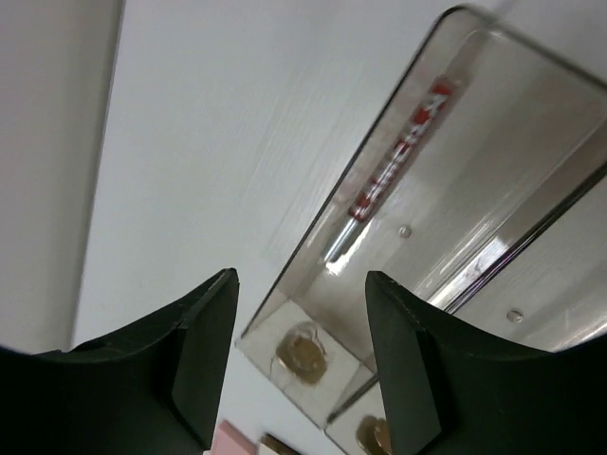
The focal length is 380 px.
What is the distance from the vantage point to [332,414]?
0.786ft

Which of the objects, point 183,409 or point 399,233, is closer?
point 183,409

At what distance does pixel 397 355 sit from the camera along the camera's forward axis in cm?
10.0

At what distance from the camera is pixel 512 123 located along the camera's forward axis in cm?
18.6

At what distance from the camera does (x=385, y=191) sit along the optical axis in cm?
22.9

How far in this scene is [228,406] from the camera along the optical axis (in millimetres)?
395

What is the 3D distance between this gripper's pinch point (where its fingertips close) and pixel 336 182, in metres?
0.112

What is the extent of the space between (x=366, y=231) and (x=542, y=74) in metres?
0.126

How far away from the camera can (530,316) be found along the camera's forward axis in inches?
8.28

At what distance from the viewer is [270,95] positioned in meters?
0.254

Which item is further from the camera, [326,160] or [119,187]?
[119,187]

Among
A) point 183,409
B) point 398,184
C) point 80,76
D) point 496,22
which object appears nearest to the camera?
point 183,409

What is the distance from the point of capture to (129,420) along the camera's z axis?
0.062 metres

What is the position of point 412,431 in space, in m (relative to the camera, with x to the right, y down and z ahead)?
(0.026, 0.048, 0.087)

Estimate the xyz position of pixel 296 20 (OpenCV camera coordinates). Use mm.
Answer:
(-2, -127, 229)

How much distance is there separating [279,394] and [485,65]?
30.8 cm

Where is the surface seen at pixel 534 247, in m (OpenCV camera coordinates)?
(0.126, 0.012, 0.199)

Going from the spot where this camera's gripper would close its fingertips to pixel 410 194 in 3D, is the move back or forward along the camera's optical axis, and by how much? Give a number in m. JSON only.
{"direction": "forward", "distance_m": 0.075}

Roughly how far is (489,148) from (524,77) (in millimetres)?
36

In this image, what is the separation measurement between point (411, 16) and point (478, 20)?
34 millimetres

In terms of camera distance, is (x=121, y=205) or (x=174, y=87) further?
(x=121, y=205)

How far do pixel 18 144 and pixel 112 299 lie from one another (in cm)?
20.1

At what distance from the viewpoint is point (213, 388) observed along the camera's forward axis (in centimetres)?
11.4

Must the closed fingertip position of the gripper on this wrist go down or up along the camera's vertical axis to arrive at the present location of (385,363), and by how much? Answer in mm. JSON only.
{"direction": "down", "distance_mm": 21}

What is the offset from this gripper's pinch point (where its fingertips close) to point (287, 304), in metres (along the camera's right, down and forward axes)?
(-0.009, 0.039, 0.136)

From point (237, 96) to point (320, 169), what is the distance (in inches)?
3.24

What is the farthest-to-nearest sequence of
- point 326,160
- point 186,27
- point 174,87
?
1. point 174,87
2. point 186,27
3. point 326,160
